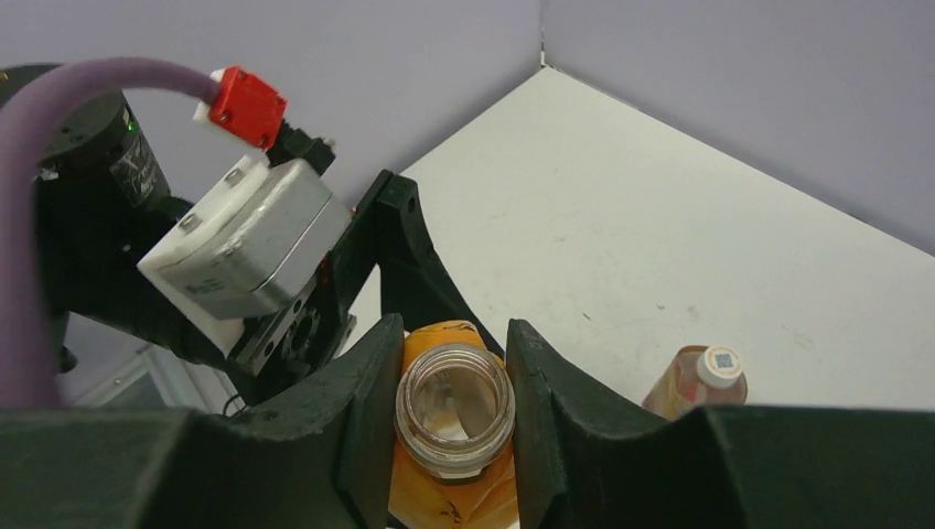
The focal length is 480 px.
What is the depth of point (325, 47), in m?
0.592
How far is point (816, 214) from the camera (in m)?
0.643
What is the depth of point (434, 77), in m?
0.743
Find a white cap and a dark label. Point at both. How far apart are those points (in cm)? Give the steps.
White cap: at (719, 366), depth ≈ 37.2 cm
Dark label: at (135, 170), depth ≈ 17.3 cm
Offset in the image plane ≈ 34.0 cm
Depth offset = 37.2 − 17.3 = 19.9 cm
Total distance = √(offset in the image plane² + depth offset²) = √(34.0² + 19.9²) = 39.4 cm
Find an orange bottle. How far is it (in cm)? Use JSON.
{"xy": [452, 487], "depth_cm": 12.0}
